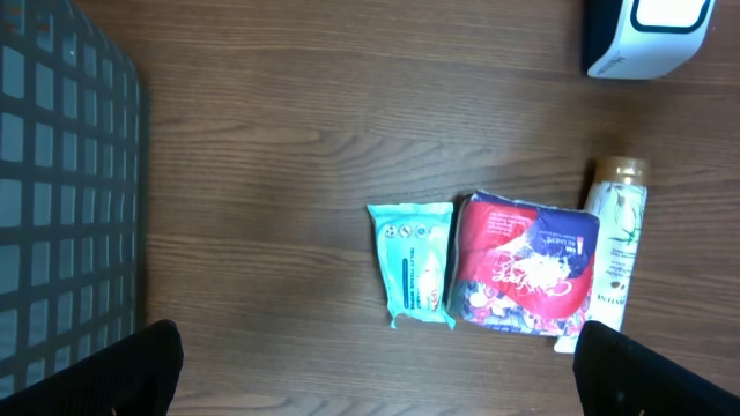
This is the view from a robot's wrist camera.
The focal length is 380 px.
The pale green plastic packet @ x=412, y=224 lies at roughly 37.9 centimetres from the camera.
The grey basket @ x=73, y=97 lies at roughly 25.4 centimetres from the camera.
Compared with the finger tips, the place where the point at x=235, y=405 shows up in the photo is lower.
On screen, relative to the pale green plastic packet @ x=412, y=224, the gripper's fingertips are lower.
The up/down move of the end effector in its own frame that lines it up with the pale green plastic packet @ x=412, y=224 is 10.8 centimetres down.
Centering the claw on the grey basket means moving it 20.3 centimetres to the left and 2.9 centimetres up.
